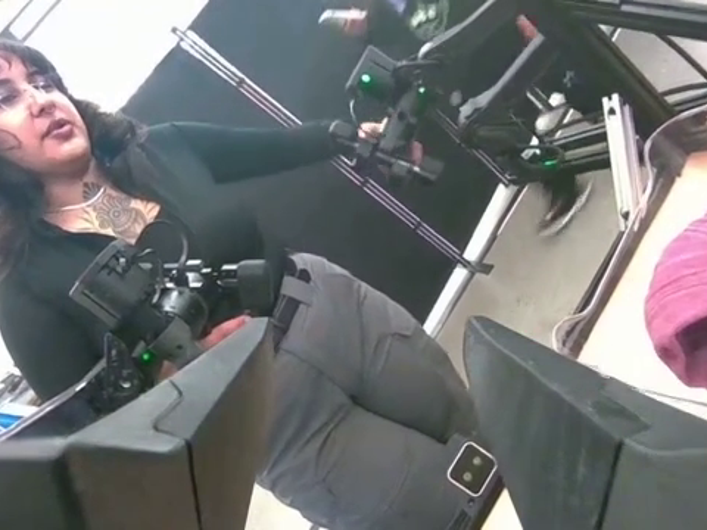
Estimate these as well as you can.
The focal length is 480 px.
What is the range offset of the surface at 268,53 behind the surface at 97,218 (cm)? Depth difference is 167.1 cm.
Report the depth value at the surface at 212,202. Report lengths in cm. The surface at 212,202 sits about 76.8 cm away.
Identify whichever of the surface at 634,208 and the surface at 366,208 lies farther from the camera. The surface at 366,208 is further.
Give me the depth of the surface at 491,271. Report lengths in cm. That's 276.8 cm.
What is the true 3D distance from the surface at 268,53 to the surface at 212,202 (cm)? Somewhere around 190.1 cm.
the camera and the surface at 597,461 less than 20 cm apart? Write 1 for yes and 0 for no. 1
Work out how far the surface at 97,218 is from the surface at 491,271. Report lengths in cm. It comes to 236.2 cm.
What's the as-the-crow-flies distance from the surface at 597,461 to the surface at 366,208 (cm)? Straight line: 263.4 cm.
